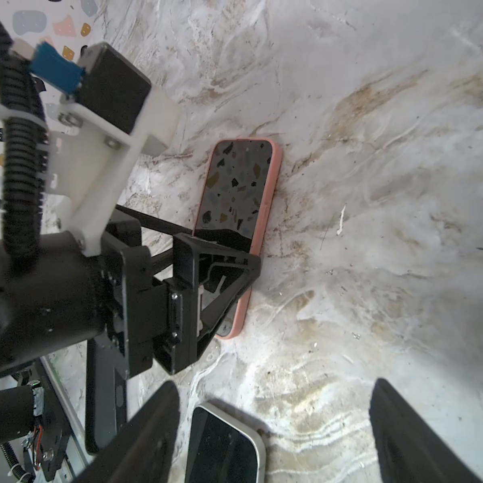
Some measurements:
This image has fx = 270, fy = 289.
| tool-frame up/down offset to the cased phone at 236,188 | up 2.3 cm |
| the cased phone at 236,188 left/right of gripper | left |
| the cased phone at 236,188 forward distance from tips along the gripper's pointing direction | 15.3 cm |
